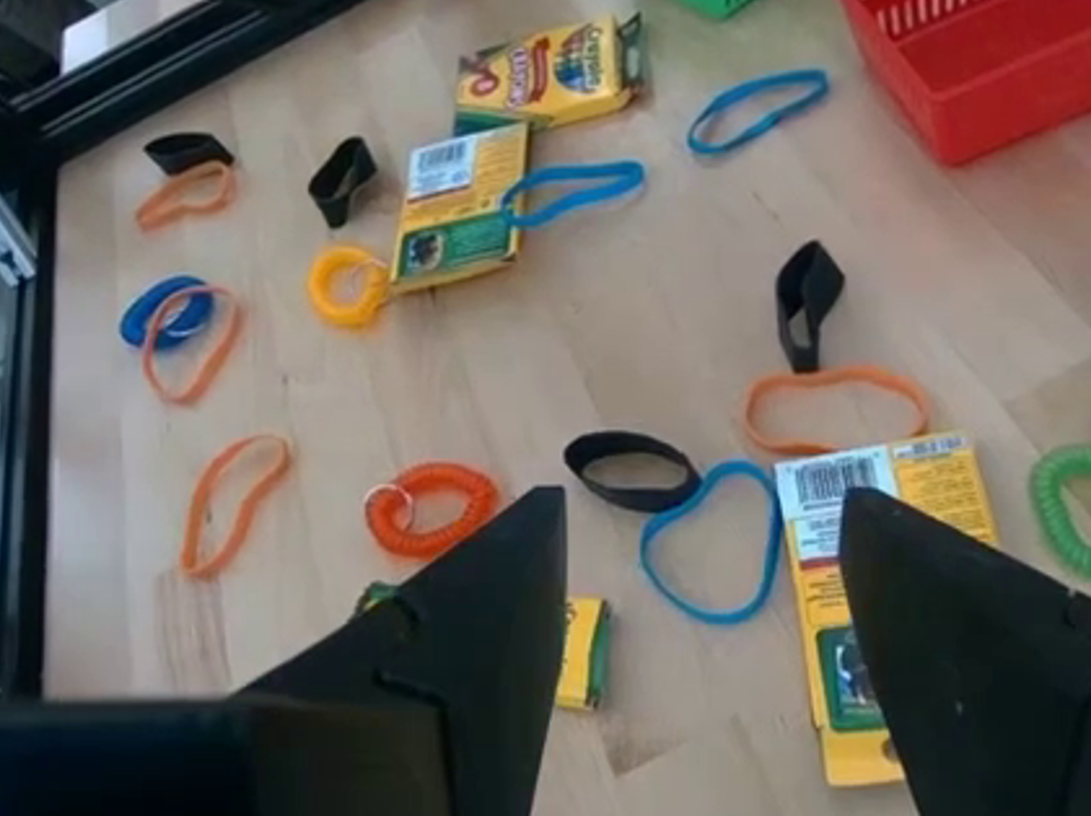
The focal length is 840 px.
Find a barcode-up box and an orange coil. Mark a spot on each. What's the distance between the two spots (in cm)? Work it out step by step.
Barcode-up box: pixel (918, 467), depth ≈ 30.3 cm
Orange coil: pixel (428, 477), depth ≈ 36.9 cm
Offset in the image plane ≈ 19.3 cm
Depth offset = 36.9 − 30.3 = 6.6 cm
Straight-line distance = √(offset in the image plane² + depth offset²) = √(19.3² + 6.6²) = 20.4 cm
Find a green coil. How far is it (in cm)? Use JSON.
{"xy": [1081, 462], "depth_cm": 29.5}
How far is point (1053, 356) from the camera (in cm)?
32.1
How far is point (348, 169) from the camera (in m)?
0.484
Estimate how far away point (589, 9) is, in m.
0.513
